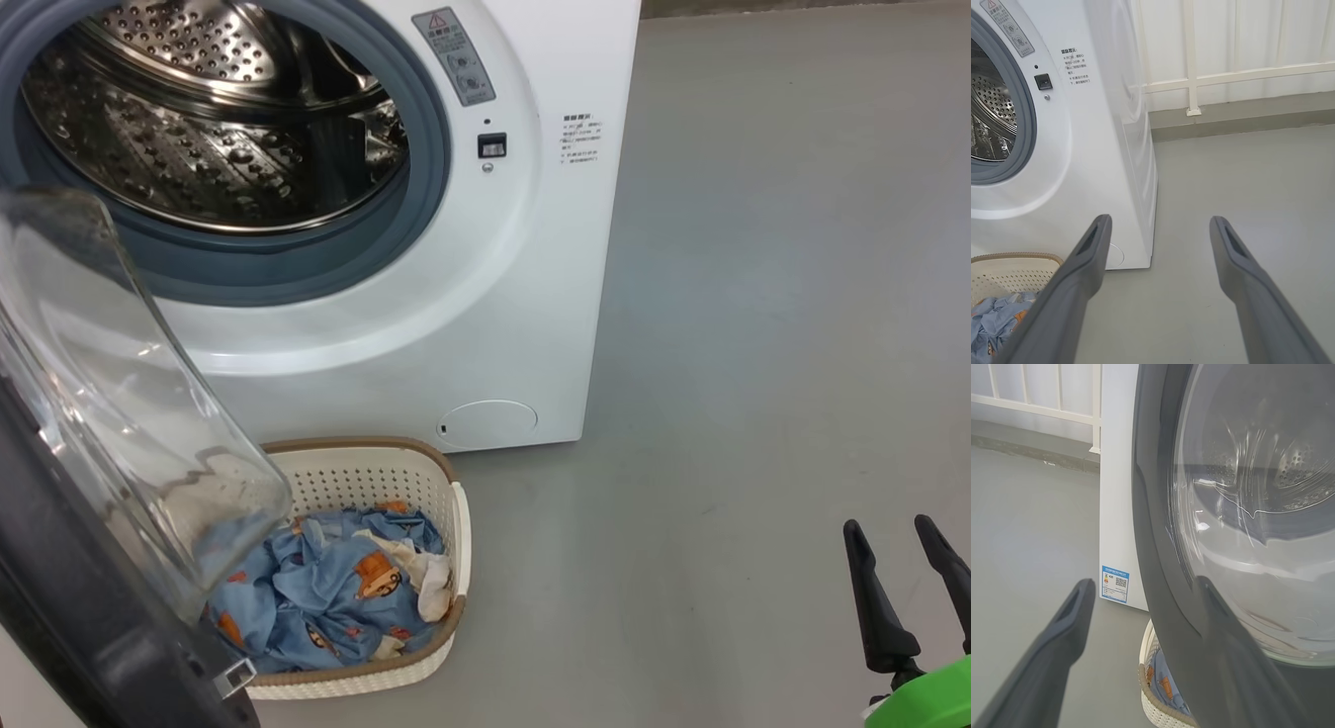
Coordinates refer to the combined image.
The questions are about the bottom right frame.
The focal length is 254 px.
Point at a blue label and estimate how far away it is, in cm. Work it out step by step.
Pixel: (1114, 583)
Edges: (1102, 583), (1128, 586)
Apparent span = sqrt((1128 - 1102)**2 + (586 - 583)**2) = 26 px
True span ~ 6.4 cm
Distance = focal length * true span / apparent span = 254 * 6.4 / 26 = 62.5 cm
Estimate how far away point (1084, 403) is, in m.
1.084
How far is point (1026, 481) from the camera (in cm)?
103.3
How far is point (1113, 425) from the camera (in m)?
0.380
